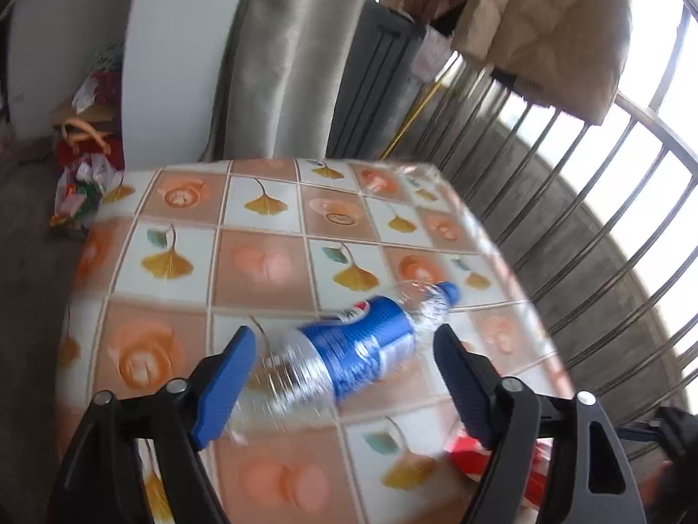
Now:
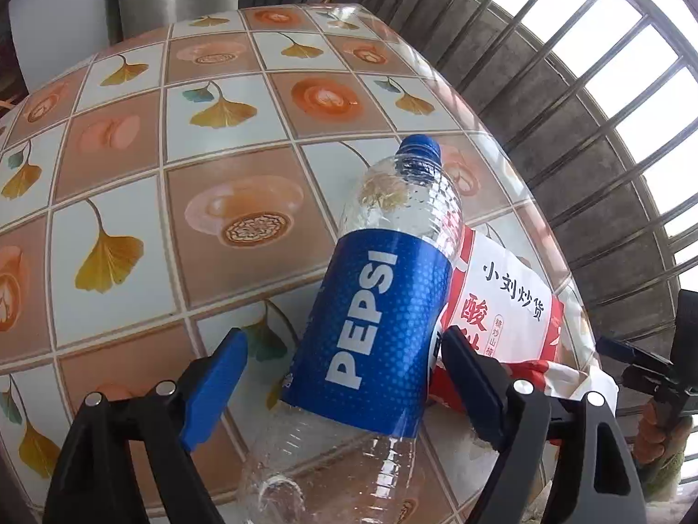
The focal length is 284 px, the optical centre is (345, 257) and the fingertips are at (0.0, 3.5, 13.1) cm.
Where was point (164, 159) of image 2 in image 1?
[317, 306]
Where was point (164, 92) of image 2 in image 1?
[307, 242]
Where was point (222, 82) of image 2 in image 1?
[351, 247]
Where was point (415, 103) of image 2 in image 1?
[478, 279]
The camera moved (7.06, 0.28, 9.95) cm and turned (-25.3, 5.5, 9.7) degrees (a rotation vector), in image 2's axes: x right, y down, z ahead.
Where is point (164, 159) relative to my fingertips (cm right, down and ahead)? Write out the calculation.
In image 1: (317, 306)
Lens distortion: too large to triangulate
Depth: about 15.8 cm
Right of the camera: about -12.5 cm
Down from the camera: about -6.8 cm
Offset = (right, down, depth) - fingertips = (-12.5, -6.8, 15.8) - (0.0, 3.5, 13.1) = (-12.5, -10.3, 2.7) cm
If I closed now, would that point be between the fingertips? no
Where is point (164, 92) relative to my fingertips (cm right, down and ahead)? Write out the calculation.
In image 1: (307, 242)
Lens distortion: too large to triangulate
Depth: about 17.6 cm
Right of the camera: about -15.6 cm
Down from the camera: about -14.2 cm
Offset = (right, down, depth) - fingertips = (-15.6, -14.2, 17.6) - (0.0, 3.5, 13.1) = (-15.6, -17.7, 4.5) cm
If I closed now, would that point be between the fingertips? no
